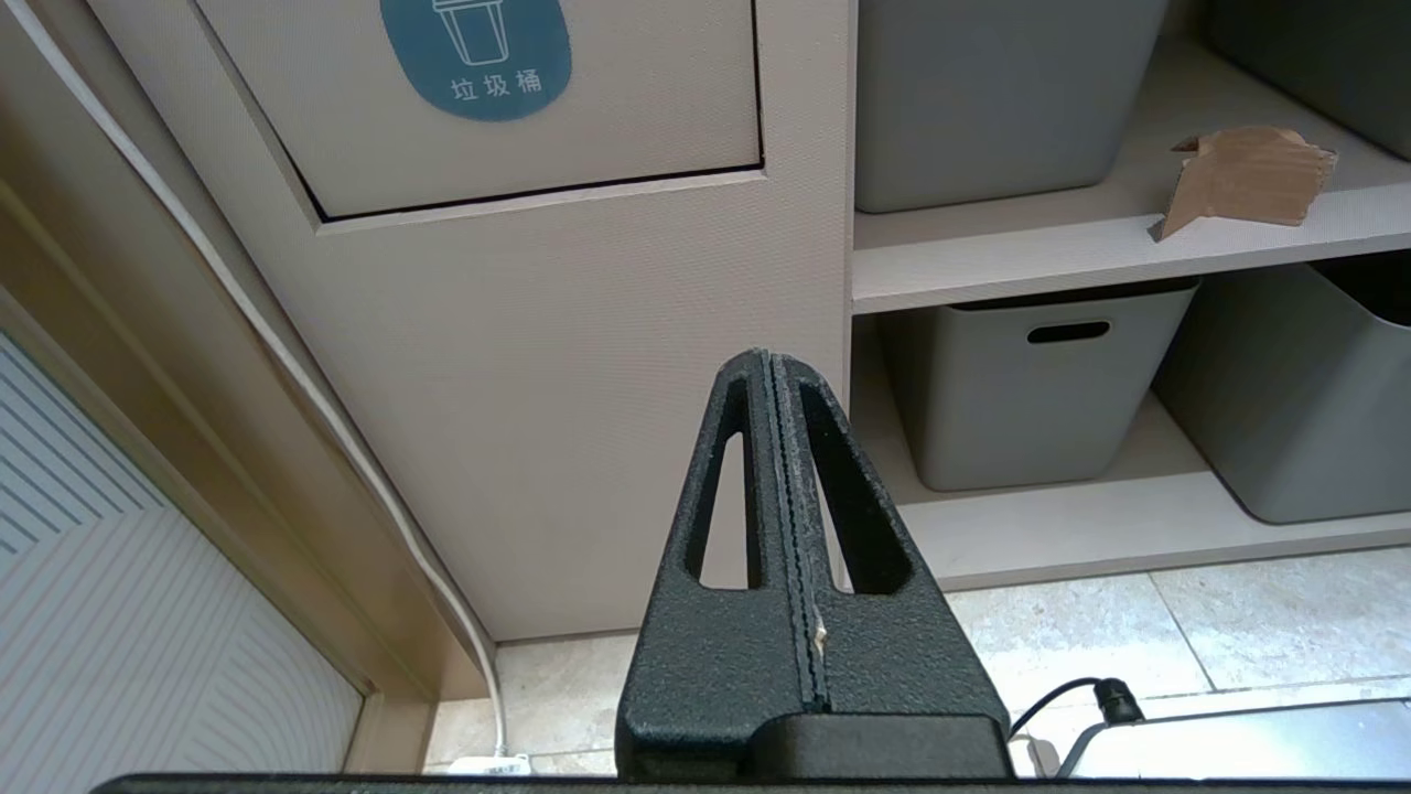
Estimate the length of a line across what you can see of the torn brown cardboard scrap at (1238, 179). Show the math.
Physical size ≈ 11.1 cm
Edges: (1176, 187), (1331, 169)
Size in the image = √((1331 − 1176)² + (187 − 169)²) = 156 px
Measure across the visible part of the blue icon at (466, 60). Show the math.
Physical size ≈ 9.9 cm
Edges: (398, 60), (571, 60)
Size in the image = 571 − 398 = 173 px
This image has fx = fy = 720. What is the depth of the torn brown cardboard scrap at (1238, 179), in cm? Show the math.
Depth = focal length × physical size ÷ size in the image = 720 × 11.1 ÷ 156 = 51.2 cm
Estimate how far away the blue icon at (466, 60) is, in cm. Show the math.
Depth = focal length × physical size ÷ size in the image = 720 × 9.9 ÷ 173 = 41.2 cm
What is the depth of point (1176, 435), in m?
0.902
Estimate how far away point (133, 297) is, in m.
0.452
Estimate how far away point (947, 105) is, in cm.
55.1
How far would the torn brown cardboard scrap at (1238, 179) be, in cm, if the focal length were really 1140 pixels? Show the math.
Depth = focal length × physical size ÷ size in the image = 1140 × 11.1 ÷ 156 = 81.1 cm
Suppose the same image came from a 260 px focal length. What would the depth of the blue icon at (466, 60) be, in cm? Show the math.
Depth = focal length × physical size ÷ size in the image = 260 × 9.9 ÷ 173 = 14.9 cm
